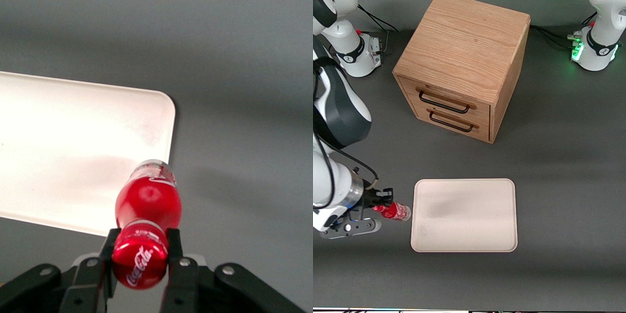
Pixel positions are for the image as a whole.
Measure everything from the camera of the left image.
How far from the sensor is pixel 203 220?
44.0 cm

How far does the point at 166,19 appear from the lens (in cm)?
39.8

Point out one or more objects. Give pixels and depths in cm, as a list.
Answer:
- bottle (146, 206): 16.1 cm

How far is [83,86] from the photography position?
42.5cm

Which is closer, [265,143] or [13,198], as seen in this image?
[265,143]

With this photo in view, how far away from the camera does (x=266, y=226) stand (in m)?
0.431

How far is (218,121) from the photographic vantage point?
1.356 ft

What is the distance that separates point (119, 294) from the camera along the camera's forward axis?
477mm

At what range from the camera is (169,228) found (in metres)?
0.149

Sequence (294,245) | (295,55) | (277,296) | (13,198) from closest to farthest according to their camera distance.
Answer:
(277,296) < (295,55) < (294,245) < (13,198)

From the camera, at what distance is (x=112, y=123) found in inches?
16.90

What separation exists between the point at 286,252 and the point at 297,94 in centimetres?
27.0

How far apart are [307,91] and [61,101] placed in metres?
0.405

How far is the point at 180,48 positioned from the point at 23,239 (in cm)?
45.2

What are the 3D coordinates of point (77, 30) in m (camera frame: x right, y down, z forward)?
(-0.131, -0.209, 0.413)

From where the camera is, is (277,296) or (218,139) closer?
(277,296)

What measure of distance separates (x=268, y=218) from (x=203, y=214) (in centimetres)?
11.0

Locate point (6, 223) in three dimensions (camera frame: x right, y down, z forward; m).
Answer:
(-0.287, 0.130, 0.478)
